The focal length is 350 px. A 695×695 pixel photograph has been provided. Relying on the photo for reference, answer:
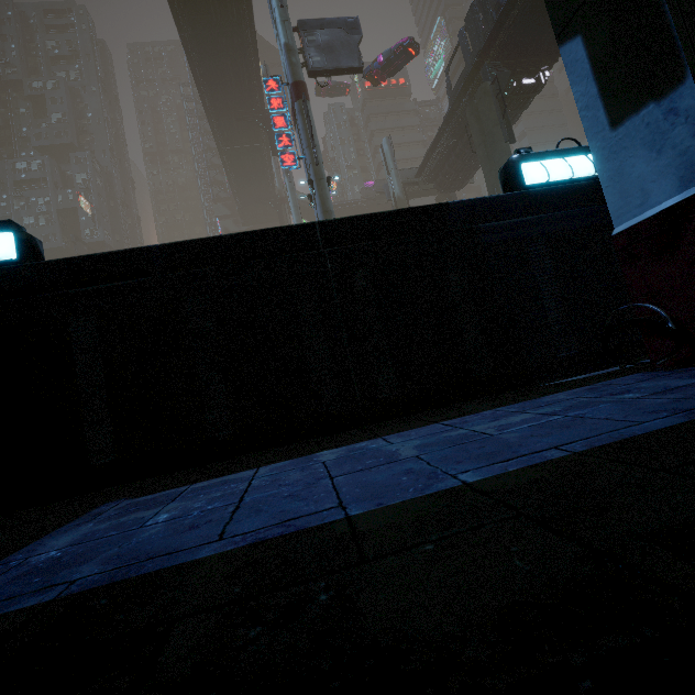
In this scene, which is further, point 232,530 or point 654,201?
point 654,201

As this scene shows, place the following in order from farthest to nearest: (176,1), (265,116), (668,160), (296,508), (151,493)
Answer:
1. (265,116)
2. (176,1)
3. (668,160)
4. (151,493)
5. (296,508)

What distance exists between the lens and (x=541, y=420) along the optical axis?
1.85 meters

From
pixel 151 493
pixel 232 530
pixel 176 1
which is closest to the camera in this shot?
pixel 232 530

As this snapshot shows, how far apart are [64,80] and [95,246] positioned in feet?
96.5

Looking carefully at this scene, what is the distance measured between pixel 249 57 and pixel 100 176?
4244 centimetres

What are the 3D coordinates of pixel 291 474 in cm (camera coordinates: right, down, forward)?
(-30, 68, 187)

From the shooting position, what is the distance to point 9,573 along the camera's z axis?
127cm

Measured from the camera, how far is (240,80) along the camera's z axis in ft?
105

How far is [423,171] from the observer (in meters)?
32.2

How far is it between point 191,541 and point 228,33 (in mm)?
37616

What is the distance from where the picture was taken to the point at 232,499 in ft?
5.32

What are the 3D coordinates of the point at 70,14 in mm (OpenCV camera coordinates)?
(-48900, -58704, 62277)

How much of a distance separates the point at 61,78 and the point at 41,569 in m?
86.0

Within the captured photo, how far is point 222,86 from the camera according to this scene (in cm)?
3200

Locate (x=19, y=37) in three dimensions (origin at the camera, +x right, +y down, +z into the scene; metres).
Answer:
(-54.80, -51.58, 58.76)

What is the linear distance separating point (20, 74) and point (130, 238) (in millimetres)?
29092

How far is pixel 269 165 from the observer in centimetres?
4535

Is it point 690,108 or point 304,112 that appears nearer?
point 690,108

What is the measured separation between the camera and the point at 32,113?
191 feet

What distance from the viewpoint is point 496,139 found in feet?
63.8

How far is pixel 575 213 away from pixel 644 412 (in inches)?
112

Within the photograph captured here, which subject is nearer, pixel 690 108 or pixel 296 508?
pixel 296 508
